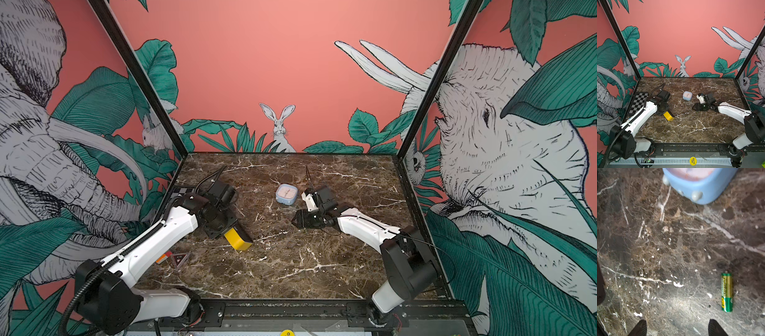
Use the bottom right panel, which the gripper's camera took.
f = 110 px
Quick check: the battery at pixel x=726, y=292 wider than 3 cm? no
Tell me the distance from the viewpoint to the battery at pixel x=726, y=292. 13.9 cm
